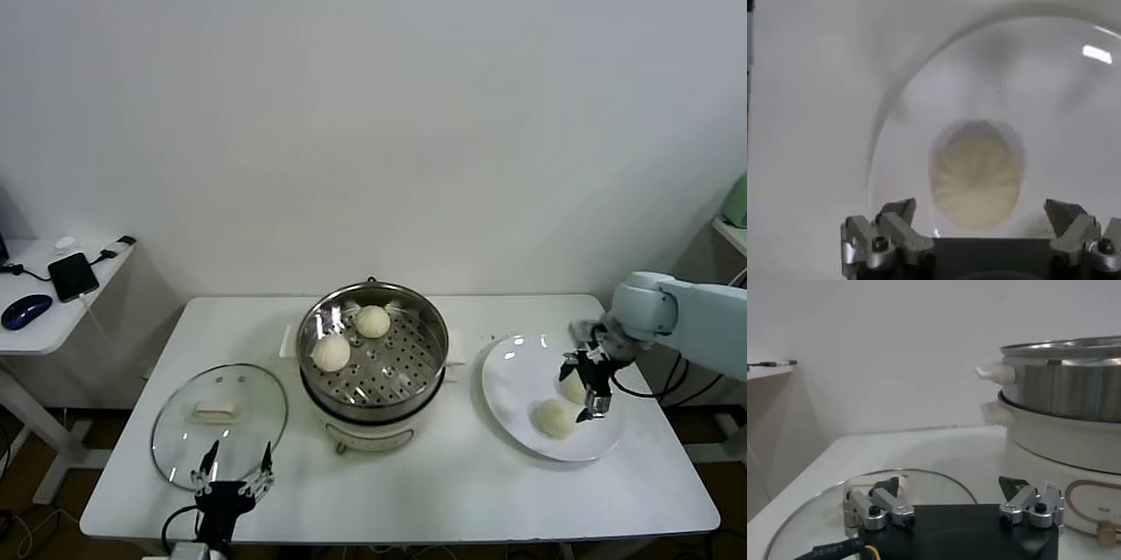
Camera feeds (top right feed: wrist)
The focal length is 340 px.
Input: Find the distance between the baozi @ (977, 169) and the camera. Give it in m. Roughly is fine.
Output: The camera is 0.32m from the baozi @ (977, 169).
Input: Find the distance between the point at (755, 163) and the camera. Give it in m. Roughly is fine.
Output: The camera is 0.33m from the point at (755, 163).
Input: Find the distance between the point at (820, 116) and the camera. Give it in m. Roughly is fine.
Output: The camera is 0.33m from the point at (820, 116).
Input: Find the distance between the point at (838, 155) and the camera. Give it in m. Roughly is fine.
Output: The camera is 0.33m from the point at (838, 155).
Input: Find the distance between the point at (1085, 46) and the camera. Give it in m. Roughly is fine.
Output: The camera is 0.29m from the point at (1085, 46).
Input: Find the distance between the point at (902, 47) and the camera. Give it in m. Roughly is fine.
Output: The camera is 0.32m from the point at (902, 47).
